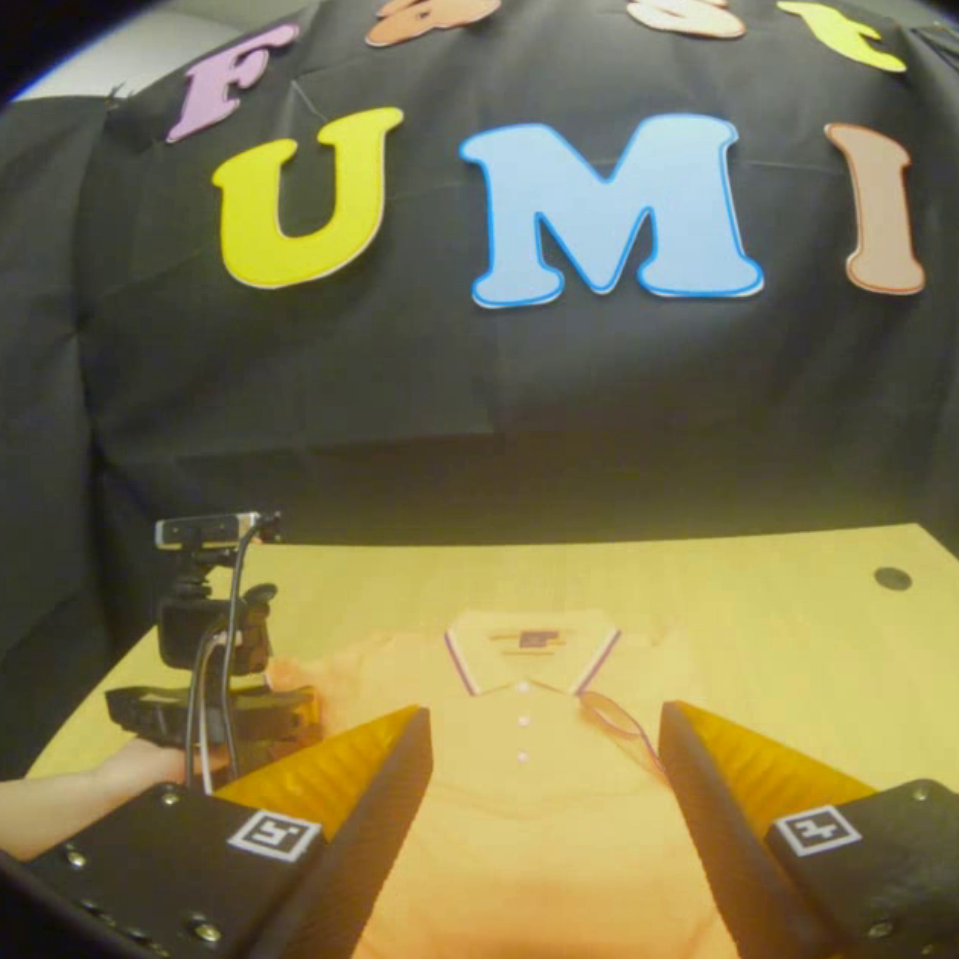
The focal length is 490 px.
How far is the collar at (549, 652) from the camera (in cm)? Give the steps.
True size ~ 16.0 cm
Opposite edges: (449, 652), (609, 652)
Size in pixels = 609 - 449 = 160 px
Distance from the camera = focal length * true size / size in pixels = 490 * 16.0 / 160 = 49.0 cm
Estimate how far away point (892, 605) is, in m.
0.45
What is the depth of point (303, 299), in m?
0.55
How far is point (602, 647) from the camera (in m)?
0.46
